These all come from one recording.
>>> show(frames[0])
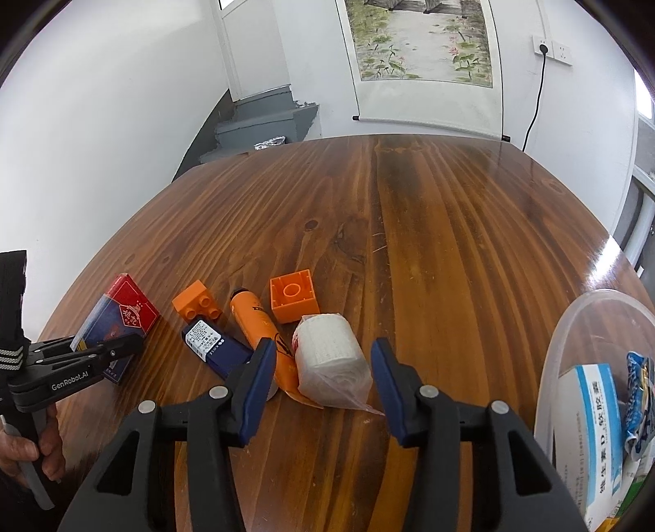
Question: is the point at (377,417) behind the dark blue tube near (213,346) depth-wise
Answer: Nope

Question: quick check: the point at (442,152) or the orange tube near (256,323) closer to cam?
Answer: orange tube near (256,323)

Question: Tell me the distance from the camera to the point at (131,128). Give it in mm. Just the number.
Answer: 1008

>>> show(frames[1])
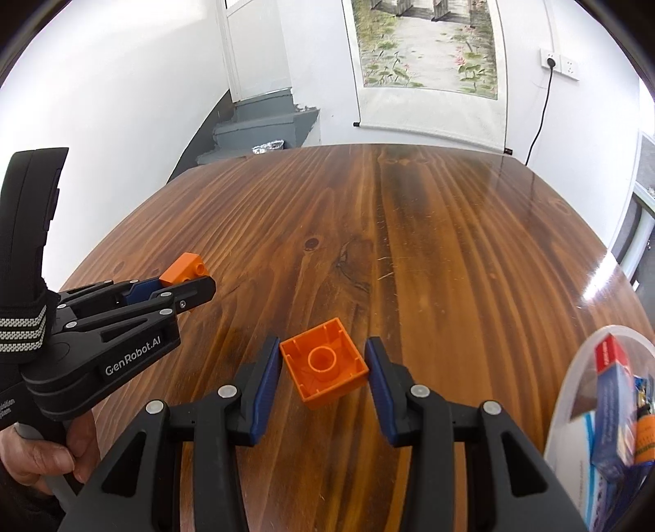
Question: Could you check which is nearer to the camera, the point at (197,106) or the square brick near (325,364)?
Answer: square brick near (325,364)

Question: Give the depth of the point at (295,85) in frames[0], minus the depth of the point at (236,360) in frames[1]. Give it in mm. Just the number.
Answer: 1030

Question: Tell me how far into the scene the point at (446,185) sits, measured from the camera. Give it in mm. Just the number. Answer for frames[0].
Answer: 305

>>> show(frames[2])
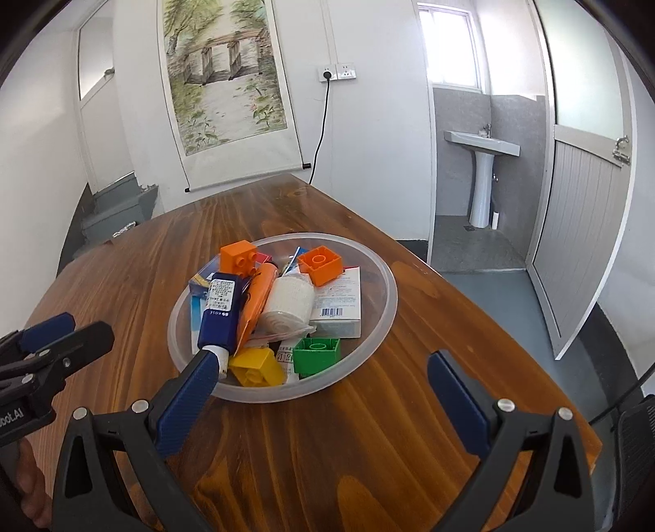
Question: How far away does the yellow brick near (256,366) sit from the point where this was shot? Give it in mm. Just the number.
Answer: 161

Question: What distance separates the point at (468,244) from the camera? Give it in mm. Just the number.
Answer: 1643

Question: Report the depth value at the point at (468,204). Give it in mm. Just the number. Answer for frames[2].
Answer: 1923

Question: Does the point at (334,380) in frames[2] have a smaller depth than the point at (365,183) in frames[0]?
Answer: Yep

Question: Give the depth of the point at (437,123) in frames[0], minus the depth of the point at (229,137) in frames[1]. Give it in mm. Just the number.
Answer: -642

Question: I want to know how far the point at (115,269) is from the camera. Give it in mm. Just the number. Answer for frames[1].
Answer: 302

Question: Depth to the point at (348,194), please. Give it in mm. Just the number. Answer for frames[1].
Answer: 344

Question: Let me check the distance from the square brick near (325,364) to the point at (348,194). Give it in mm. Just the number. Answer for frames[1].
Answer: 286

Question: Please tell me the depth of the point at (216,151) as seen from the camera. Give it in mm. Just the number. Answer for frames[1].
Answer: 1614

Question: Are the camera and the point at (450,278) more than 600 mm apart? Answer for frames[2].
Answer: Yep

